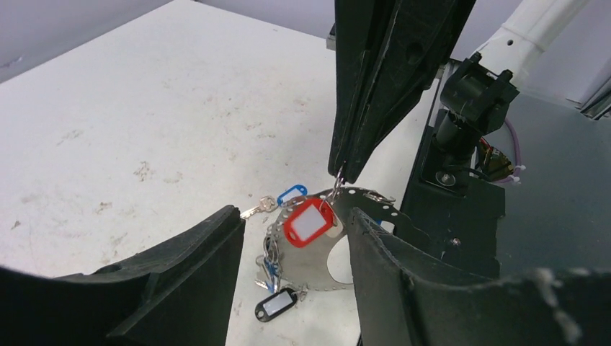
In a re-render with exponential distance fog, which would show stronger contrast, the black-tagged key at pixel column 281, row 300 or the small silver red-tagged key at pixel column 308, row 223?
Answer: the small silver red-tagged key
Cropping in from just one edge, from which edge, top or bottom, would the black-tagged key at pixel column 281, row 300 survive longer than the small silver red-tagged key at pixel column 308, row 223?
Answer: top
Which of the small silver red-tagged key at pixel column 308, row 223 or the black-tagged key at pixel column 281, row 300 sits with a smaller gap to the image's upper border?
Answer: the small silver red-tagged key
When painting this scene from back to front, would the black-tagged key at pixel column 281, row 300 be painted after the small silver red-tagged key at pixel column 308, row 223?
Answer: no
